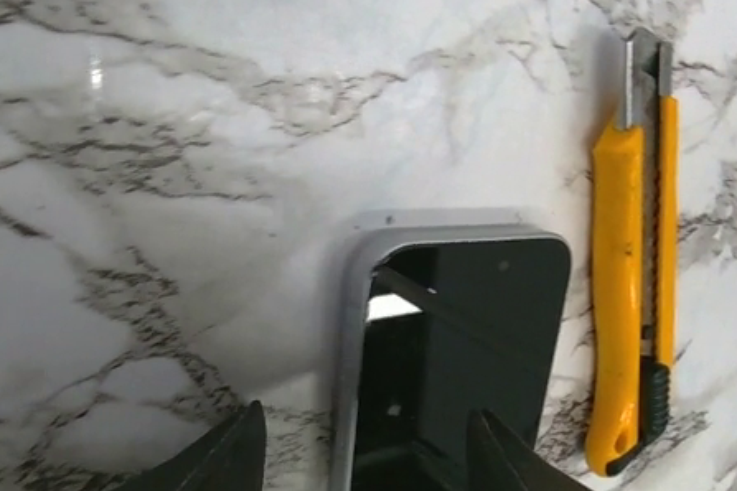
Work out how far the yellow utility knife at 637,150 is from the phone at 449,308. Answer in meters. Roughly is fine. 0.07 m.
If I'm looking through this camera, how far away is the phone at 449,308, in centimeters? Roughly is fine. 16 cm.
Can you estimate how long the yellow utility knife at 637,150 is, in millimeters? 140 mm.
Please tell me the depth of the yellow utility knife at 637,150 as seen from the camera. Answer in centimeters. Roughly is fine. 18 cm.
